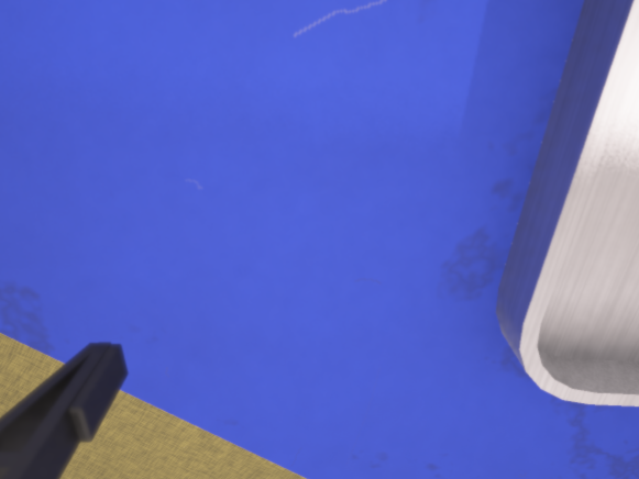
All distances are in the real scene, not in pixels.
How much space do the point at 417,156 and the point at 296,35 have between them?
0.047 metres

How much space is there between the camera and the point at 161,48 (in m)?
0.112

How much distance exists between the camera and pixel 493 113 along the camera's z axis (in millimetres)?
122

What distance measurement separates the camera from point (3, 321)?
15.0 cm

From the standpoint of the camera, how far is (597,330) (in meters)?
0.153

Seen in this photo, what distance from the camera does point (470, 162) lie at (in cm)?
12.8

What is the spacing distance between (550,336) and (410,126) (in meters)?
0.091

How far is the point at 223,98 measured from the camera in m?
0.118

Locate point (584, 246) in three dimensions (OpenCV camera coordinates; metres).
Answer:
(0.083, 0.002, 0.138)

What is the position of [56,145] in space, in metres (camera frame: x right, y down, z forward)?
(-0.075, -0.027, 0.123)

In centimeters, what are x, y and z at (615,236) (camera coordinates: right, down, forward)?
(9.1, -0.1, 13.6)

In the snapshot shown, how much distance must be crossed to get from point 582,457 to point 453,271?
0.114m

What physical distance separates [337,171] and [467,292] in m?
0.062

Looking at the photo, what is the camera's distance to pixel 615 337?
0.154 meters

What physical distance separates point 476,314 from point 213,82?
113mm

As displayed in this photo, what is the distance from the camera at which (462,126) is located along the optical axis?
0.403ft

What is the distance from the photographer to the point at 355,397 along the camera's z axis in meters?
0.169

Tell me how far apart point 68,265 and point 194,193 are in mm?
50
